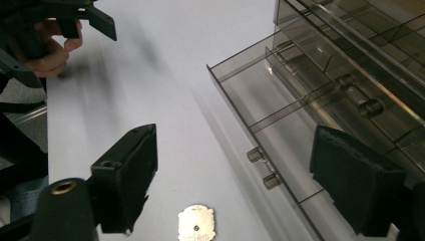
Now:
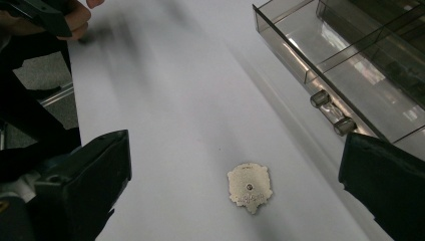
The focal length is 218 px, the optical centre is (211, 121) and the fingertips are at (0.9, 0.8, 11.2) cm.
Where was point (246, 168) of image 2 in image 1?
[195, 209]
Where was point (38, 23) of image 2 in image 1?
[11, 76]
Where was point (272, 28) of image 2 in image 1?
[219, 86]
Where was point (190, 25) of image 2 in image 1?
[161, 68]
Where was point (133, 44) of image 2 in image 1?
[108, 83]
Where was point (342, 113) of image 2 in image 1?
[270, 170]
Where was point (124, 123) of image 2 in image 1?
[91, 158]
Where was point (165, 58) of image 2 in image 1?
[135, 98]
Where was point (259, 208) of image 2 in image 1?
out of view
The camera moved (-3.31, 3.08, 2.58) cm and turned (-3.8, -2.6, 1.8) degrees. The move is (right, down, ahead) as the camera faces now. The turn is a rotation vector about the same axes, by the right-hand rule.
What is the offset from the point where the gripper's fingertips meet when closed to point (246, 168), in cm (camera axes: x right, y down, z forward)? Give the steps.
Match in image 1: (195, 209)
Lens distortion: small
With the camera's turn undone = (195, 209) rotated by (3.8, 2.6, -1.8) degrees = (208, 193)
Shift in x = 208 - 246 = -38 px
Pixels from centre = 208 - 211 = -3 px
Depth = (focal length × move right - pixels from centre × move ahead) / shift = (218 × (-3.31) - (-3) × 2.58) / (-38) = (-721.58 - (-7.74)) / (-38) = -713.84 / (-38) = 18.8 cm
Right of the camera = (x - centre x) × depth / focal length = (246 - 211) × 18.8 / 218 = 3.0 cm
Down from the camera = (y - centre y) × depth / focal length = (168 - 121) × 18.8 / 218 = 4.1 cm
From the fingertips = (right, down, depth) - fingertips = (3.0, 4.1, 18.8) - (0.9, 0.8, 11.2) = (2.1, 3.3, 7.6) cm
Between the fingers? no
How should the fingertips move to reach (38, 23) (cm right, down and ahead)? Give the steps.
Match in image 1: (11, 76)
Lens distortion: small
With the camera's turn undone = (11, 76) rotated by (3.8, 2.6, -1.8) degrees = (24, 69)
Shift in y = 69 - 23 = 46 px
Pixels from centre = 69 - 121 = -52 px
Depth = (focal length × move down - pixels from centre × move ahead) / shift = (218 × 3.08 - (-52) × 2.58) / 46 = (671.44 - (-134.16)) / 46 = 805.6 / 46 = 17.5 cm
Right of the camera = (x - centre x) × depth / focal length = (38 - 211) × 17.5 / 218 = -13.9 cm
Down from the camera = (y - centre y) × depth / focal length = (23 - 121) × 17.5 / 218 = -7.9 cm
From the fingertips = (right, down, depth) - fingertips = (-13.9, -7.9, 17.5) - (0.9, 0.8, 11.2) = (-14.8, -8.7, 6.3) cm
Between the fingers? no
